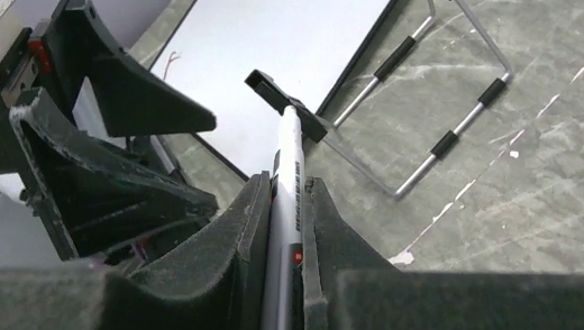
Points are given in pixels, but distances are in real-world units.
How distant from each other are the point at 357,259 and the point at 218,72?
54.5cm

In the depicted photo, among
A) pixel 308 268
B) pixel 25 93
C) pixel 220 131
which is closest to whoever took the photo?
pixel 308 268

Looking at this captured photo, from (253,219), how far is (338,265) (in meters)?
0.030

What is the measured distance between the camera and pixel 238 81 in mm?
583

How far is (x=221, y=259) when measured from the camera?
8.4cm

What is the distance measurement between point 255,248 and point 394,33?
43.7 cm

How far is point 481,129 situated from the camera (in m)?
0.418

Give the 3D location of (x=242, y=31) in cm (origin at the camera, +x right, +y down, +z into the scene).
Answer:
(-6.3, -16.7, 60.4)

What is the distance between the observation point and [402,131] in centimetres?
45.6

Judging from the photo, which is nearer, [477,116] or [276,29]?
[477,116]

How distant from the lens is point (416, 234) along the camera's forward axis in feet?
1.389

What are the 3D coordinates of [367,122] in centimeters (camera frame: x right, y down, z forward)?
(7.5, -4.2, 47.9)

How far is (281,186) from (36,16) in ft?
2.167

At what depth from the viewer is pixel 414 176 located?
1.425ft

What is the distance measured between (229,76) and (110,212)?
1.154ft

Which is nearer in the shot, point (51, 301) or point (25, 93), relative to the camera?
point (51, 301)

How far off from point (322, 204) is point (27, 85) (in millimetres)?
206

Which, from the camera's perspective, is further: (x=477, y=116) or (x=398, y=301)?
(x=477, y=116)

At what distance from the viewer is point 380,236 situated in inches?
17.34

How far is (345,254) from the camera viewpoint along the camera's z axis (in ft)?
0.286

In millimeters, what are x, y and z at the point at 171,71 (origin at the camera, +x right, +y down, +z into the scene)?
(-162, -126, 652)

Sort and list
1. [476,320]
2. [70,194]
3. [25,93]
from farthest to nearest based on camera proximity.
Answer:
[70,194]
[25,93]
[476,320]

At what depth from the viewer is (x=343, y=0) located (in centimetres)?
52.8
